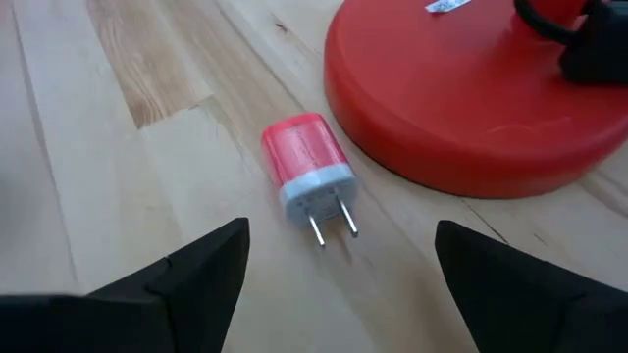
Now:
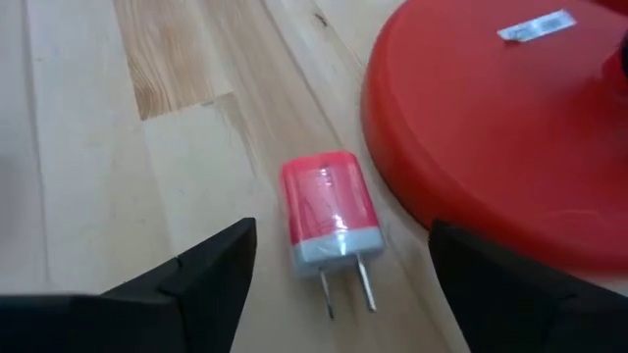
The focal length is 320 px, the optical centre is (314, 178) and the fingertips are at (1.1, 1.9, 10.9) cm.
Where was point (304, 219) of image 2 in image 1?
[285, 167]
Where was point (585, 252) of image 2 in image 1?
[522, 157]
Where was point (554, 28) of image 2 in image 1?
[468, 0]
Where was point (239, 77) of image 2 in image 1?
[218, 82]
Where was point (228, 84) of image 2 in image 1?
[209, 89]
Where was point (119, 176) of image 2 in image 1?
[125, 178]
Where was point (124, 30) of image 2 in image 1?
[112, 62]
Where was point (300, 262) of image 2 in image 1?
[287, 200]
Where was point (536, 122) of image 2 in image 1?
[467, 68]
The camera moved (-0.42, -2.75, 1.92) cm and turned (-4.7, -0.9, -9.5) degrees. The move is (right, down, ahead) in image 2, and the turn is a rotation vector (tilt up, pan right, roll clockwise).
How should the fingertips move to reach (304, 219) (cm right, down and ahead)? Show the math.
In image 1: (285, 167)
Lens distortion: small
Without the rotation = (285, 167) rotated by (4.7, 0.9, 9.5) degrees = (294, 136)
Disparity in y = 136 - 219 = -83 px
Pixels from centre = 136 - 178 = -42 px
Depth = (focal length * move down - pixels from centre * move ahead) / disparity = (320 * (-2.75) - (-42) * 1.92) / (-83) = (-880 - (-80.64)) / (-83) = -799.36 / (-83) = 9.6 cm
Right of the camera = (x - centre x) * depth / focal length = (304 - 314) * 9.6 / 320 = -0.3 cm
Down from the camera = (y - centre y) * depth / focal length = (219 - 178) * 9.6 / 320 = 1.2 cm
From the fingertips = (right, down, depth) - fingertips = (-0.3, 1.2, 9.6) - (1.1, 1.9, 10.9) = (-1.4, -0.7, -1.3) cm
Between the fingers? maybe
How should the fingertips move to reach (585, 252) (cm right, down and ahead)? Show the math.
In image 1: (522, 157)
Lens distortion: small
Without the rotation = (522, 157) rotated by (4.7, 0.9, 9.5) degrees = (533, 166)
Disparity in y = 166 - 252 = -86 px
Pixels from centre = 166 - 178 = -12 px
Depth = (focal length * move down - pixels from centre * move ahead) / disparity = (320 * (-2.75) - (-12) * 1.92) / (-86) = (-880 - (-23.04)) / (-86) = -856.96 / (-86) = 10.0 cm
Right of the camera = (x - centre x) * depth / focal length = (585 - 314) * 10.0 / 320 = 8.5 cm
Down from the camera = (y - centre y) * depth / focal length = (252 - 178) * 10.0 / 320 = 2.3 cm
From the fingertips = (right, down, depth) - fingertips = (8.5, 2.3, 10.0) - (1.1, 1.9, 10.9) = (7.4, 0.4, -0.9) cm
Between the fingers? no
